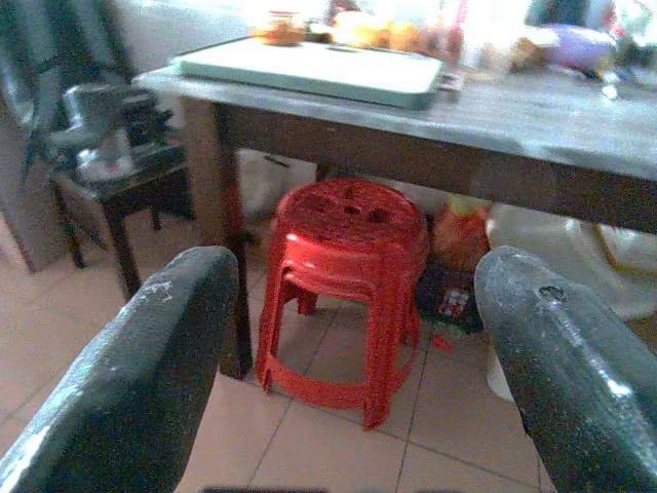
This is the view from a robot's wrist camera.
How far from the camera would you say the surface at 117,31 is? The camera is 1.017 m from the surface at 117,31.
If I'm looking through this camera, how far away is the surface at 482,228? It's 1.055 m away.
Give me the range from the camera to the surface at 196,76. 0.590 m or so.
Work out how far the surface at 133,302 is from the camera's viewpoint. 0.068 m, roughly.
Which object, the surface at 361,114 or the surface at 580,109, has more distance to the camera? Probably the surface at 580,109.
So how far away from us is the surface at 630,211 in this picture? Roughly 0.477 m.
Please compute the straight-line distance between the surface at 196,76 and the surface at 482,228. About 0.762 m apart.
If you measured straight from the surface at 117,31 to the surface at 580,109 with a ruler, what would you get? Somewhere around 1.032 m.
